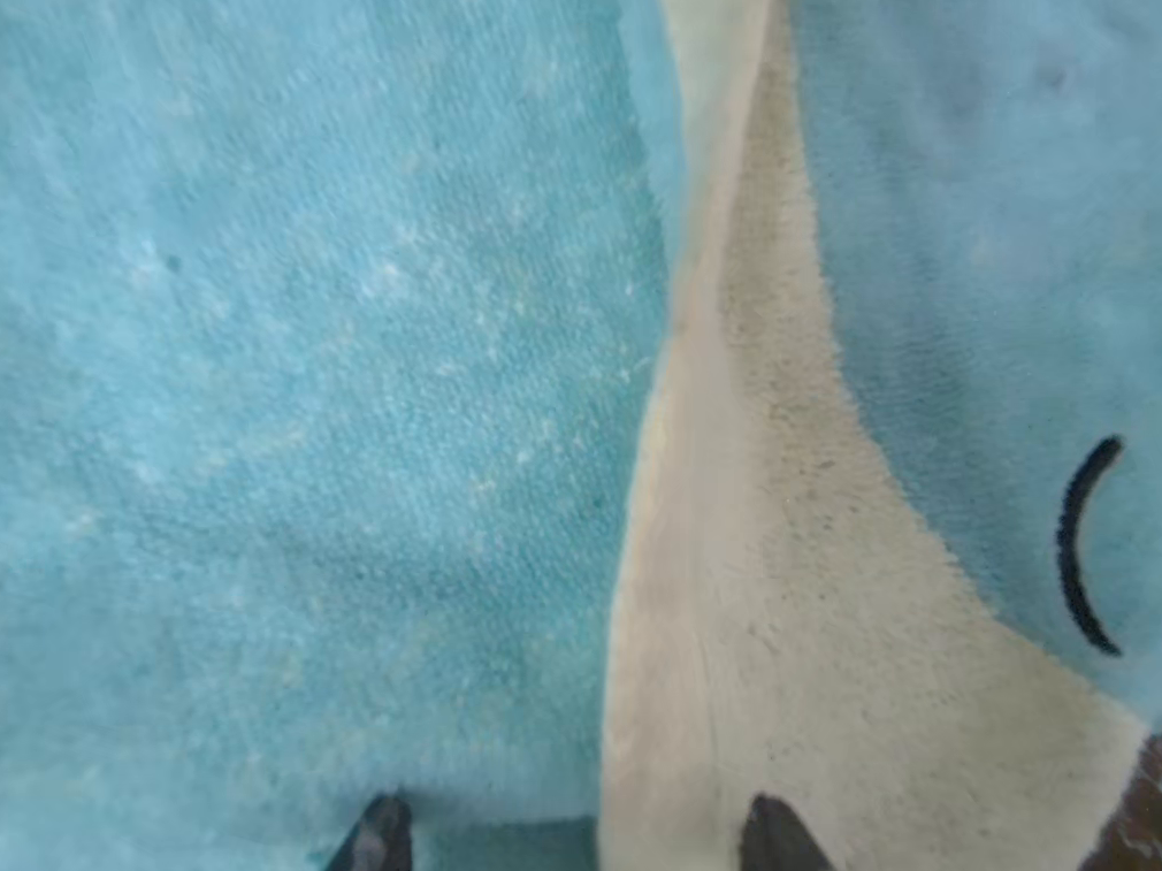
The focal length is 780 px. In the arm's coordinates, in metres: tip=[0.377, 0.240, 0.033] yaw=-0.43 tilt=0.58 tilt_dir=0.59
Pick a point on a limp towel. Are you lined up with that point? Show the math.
Limp towel: pixel (178, 122)
Where the gripper would land: (512, 758)
Error right in the picture ≈ -0.044 m
Error up in the picture ≈ 0.082 m
Picture right, in the arm's axes = (cos(yaw), sin(yaw)) = (cos(-0.43), sin(-0.43)) = (0.909, -0.417)
Picture up, in the arm's axes = (-sin(yaw), cos(yaw)) = (0.417, 0.909)
Move = error right × picture right + error up × picture up = -0.044 × (0.909, -0.417) + 0.082 × (0.417, 0.909) = (-0.006, 0.093) m
Goal = tip + move = (0.377, 0.240) + (-0.006, 0.093) = (0.371, 0.333) m
Length of the move = √((-0.006)² + 0.093²) = 0.093 m
Lined up (within 0.02 m)? 0.093 ≥ 0.02, so no
